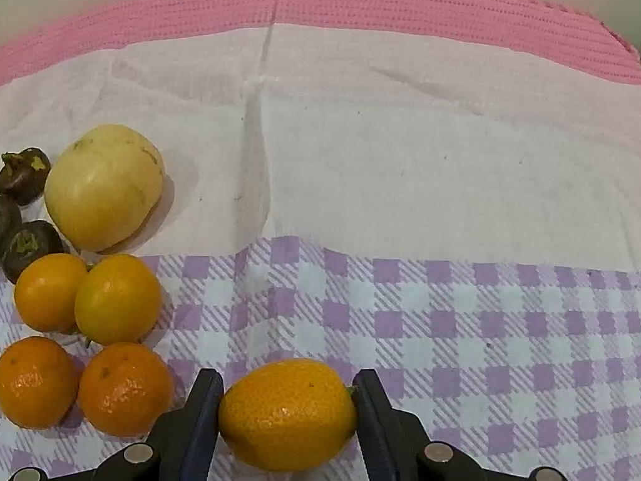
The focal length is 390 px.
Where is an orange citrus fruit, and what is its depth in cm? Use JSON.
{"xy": [289, 414], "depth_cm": 9.5}
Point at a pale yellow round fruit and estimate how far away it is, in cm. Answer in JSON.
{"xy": [104, 185], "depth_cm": 15.4}
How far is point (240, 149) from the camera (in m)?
0.21
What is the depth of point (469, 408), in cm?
13.8
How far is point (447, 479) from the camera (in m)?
0.07
